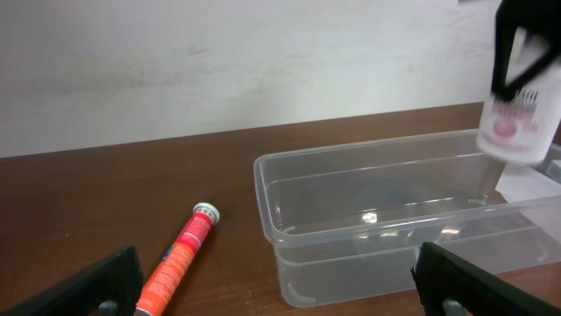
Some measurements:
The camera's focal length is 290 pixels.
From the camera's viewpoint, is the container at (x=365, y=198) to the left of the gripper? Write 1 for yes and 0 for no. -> 0
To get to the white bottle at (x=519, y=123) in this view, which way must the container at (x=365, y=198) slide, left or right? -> Right.
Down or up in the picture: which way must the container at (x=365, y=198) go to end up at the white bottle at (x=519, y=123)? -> Up.
